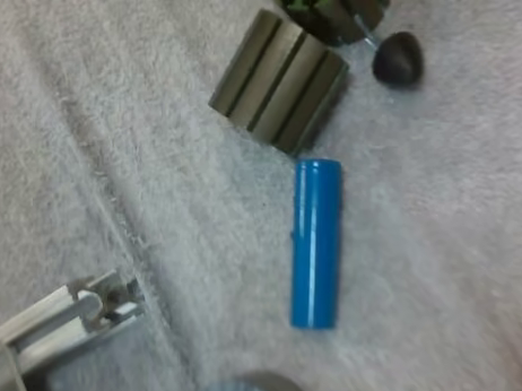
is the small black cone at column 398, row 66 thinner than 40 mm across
Yes.

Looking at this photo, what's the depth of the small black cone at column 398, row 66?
254 mm.

